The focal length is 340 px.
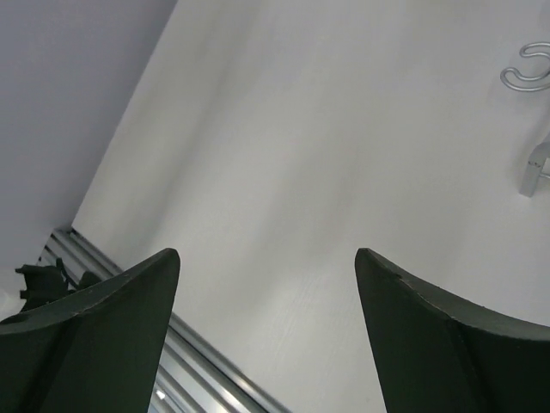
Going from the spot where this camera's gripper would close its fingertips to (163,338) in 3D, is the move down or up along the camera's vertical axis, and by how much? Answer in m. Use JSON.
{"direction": "down", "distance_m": 0.030}

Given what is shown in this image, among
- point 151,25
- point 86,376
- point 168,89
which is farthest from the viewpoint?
point 151,25

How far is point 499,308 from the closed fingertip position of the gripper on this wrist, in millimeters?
259

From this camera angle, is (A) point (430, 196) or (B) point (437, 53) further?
(B) point (437, 53)

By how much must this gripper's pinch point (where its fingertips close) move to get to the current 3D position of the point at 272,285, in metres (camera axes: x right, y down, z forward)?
(0.001, 0.075, 0.275)

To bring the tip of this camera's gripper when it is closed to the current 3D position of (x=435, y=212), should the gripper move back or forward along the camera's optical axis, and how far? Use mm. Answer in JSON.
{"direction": "forward", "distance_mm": 197}

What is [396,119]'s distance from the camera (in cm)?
39.8

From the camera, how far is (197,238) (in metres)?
0.517

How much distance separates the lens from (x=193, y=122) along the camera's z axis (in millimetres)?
603

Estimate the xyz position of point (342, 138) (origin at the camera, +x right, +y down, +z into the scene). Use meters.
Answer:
(0.086, -0.091, 0.430)

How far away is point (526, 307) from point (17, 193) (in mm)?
860

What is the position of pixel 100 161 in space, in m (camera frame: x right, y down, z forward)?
(-0.414, -0.114, 0.792)

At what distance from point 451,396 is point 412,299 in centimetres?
2.5

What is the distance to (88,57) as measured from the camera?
710mm

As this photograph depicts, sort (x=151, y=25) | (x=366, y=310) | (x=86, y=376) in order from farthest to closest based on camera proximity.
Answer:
1. (x=151, y=25)
2. (x=366, y=310)
3. (x=86, y=376)

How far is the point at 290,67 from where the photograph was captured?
0.514 meters

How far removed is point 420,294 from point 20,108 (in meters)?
0.807

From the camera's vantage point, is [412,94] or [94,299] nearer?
[94,299]

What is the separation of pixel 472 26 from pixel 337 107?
0.174 m

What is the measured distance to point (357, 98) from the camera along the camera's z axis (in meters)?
0.435

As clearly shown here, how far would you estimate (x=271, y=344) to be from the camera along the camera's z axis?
40.2 cm

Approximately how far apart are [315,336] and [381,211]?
0.519 feet

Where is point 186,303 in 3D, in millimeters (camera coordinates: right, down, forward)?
(-129, 137, 492)

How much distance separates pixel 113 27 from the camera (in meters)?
0.729

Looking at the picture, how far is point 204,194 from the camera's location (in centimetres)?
53.7

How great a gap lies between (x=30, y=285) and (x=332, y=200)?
0.432 metres

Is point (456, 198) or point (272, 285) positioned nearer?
point (456, 198)
